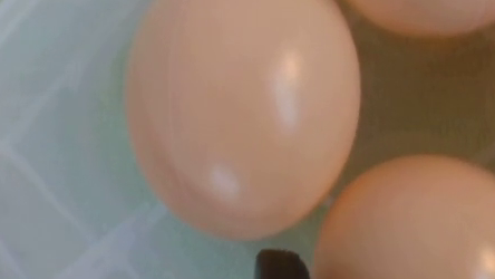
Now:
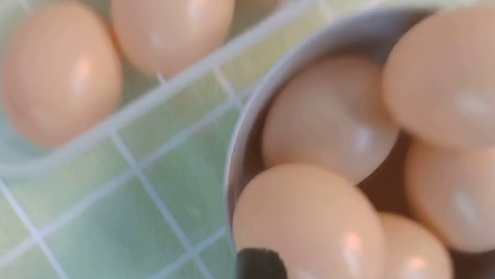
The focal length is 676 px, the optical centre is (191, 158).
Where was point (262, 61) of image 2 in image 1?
out of view
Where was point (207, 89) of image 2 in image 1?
out of view
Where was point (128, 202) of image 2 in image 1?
out of view
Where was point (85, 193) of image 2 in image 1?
out of view
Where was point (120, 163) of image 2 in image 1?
out of view
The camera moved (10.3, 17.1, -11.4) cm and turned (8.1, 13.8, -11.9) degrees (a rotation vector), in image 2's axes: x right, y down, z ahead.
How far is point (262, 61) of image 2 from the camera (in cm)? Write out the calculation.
Match in image 1: out of view, so can't triangulate
Depth by eye ≈ 26.5 cm
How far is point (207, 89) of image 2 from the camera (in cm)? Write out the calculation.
Match in image 1: out of view, so can't triangulate
Depth by eye ≈ 26.5 cm
